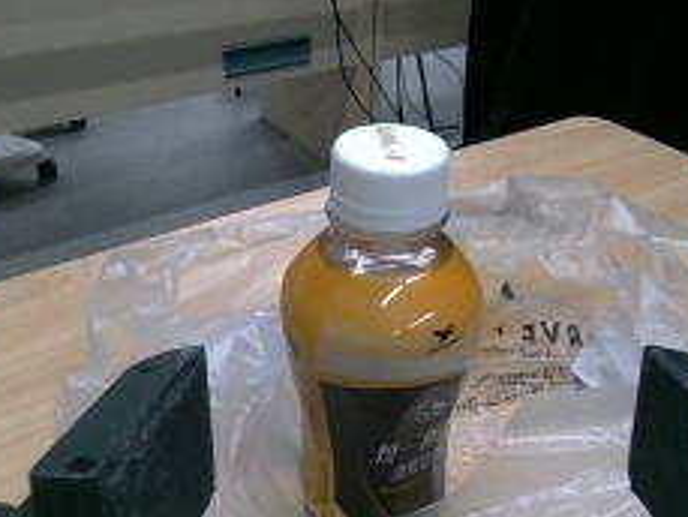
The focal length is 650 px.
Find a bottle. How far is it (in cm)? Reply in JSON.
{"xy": [383, 293], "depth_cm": 16.6}
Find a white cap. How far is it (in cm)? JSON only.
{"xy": [389, 187], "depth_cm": 15.3}
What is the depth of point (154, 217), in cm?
162.4
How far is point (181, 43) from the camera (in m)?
1.31
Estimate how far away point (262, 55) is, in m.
1.42
